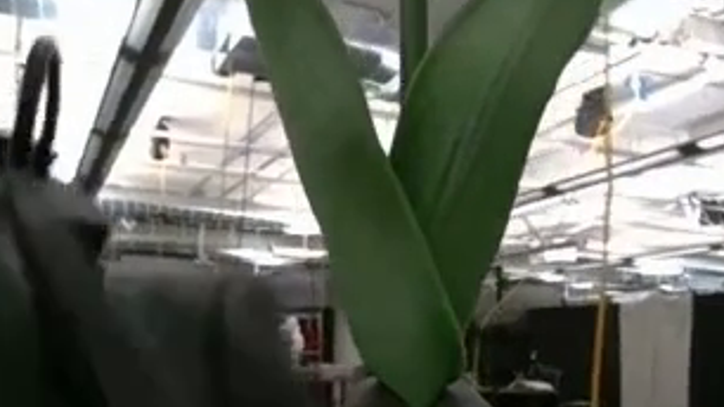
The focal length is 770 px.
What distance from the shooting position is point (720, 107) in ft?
15.83

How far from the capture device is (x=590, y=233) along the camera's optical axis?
5.21 m

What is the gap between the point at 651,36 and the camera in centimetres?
411.5

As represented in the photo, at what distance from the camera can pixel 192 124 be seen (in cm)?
518.8

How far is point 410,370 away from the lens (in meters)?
0.10

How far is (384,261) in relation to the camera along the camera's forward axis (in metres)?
0.10

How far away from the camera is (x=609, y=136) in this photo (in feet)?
16.03

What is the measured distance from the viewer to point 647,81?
178.87 inches

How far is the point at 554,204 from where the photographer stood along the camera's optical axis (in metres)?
5.24

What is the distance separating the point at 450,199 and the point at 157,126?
523.9 centimetres

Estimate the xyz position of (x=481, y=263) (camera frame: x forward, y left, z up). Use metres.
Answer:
(0.105, -0.016, -0.008)

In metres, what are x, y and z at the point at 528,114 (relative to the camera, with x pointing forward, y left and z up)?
(0.106, -0.022, 0.012)

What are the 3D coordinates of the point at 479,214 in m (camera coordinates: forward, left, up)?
(0.104, -0.016, -0.002)
